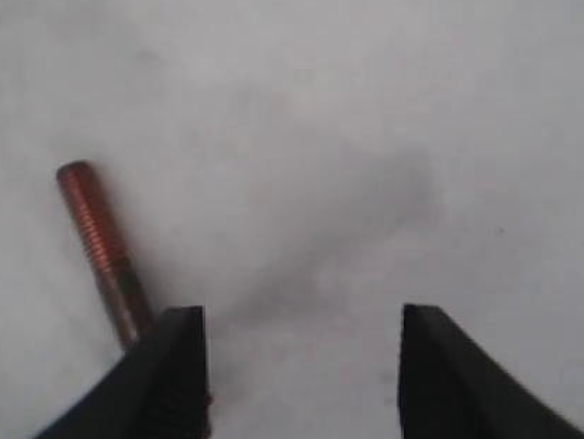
distance from the copper-coloured threaded bolt at x=103, y=246 to the spot at x=248, y=73?
2.7 inches

How far is it from the spot at x=48, y=272 over to the spot at x=375, y=384?
3.8 inches

is the spot at x=493, y=244 nearer to camera compared to the copper-coloured threaded bolt at x=103, y=246
no

How far off is the spot at x=248, y=73 from whoever took this picture?
8.3 inches

What's the distance between the spot at x=123, y=56 and the spot at x=493, y=244?
5.0 inches

